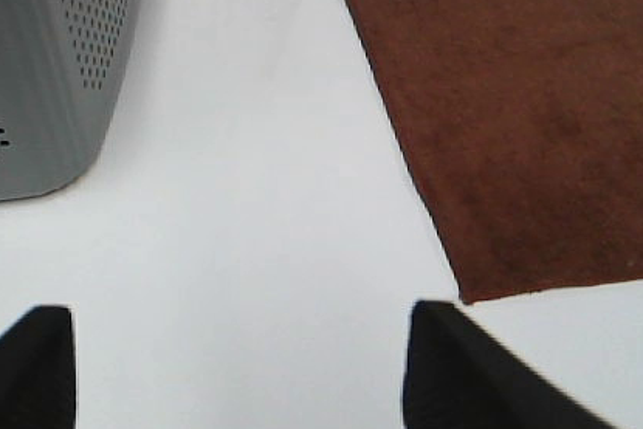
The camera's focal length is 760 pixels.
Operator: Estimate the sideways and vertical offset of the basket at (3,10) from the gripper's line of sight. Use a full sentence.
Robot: To line the gripper up with the basket, it should move 4.1 in to the left and 0.3 in up.
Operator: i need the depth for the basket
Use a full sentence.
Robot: Seen from the camera, the basket lies at a depth of 14.1 in.
